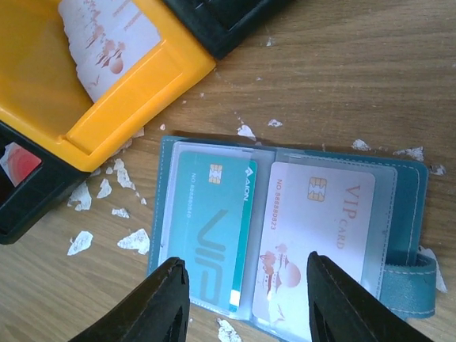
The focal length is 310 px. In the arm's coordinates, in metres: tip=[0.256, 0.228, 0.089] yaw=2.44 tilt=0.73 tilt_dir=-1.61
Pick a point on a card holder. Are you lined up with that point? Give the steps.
Card holder: at (305, 193)
Going straight down, the gripper lands at: (312, 244)
Offset right in the picture ~ -0.002 m
Offset up in the picture ~ 0.026 m
Picture right, in the arm's axes = (cos(yaw), sin(yaw)) = (cos(2.44), sin(2.44)) = (-0.764, 0.645)
Picture up, in the arm's axes = (-sin(yaw), cos(yaw)) = (-0.645, -0.764)
Move = offset right * picture right + offset up * picture up = -0.002 * (-0.764, 0.645) + 0.026 * (-0.645, -0.764) = (-0.015, -0.021) m
New position = tip + move = (0.256, 0.228) + (-0.015, -0.021) = (0.241, 0.207) m
Distance to move = sqrt((-0.015)**2 + (-0.021)**2) = 0.026 m
Lined up (within 0.02 m)? 0.026 >= 0.02, so no
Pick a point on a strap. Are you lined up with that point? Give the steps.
Strap: at (408, 292)
Going straight down, the gripper lands at: (312, 244)
Offset right in the picture ~ 0.042 m
Offset up in the picture ~ -0.017 m
Picture right, in the arm's axes = (cos(yaw), sin(yaw)) = (cos(2.44), sin(2.44)) = (-0.764, 0.645)
Picture up, in the arm's axes = (-sin(yaw), cos(yaw)) = (-0.645, -0.764)
Move = offset right * picture right + offset up * picture up = 0.042 * (-0.764, 0.645) + (-0.017) * (-0.645, -0.764) = (-0.021, 0.040) m
New position = tip + move = (0.256, 0.228) + (-0.021, 0.040) = (0.235, 0.268) m
Distance to move = sqrt((-0.021)**2 + 0.040**2) = 0.045 m
Lined up (within 0.02 m)? 0.045 >= 0.02, so no
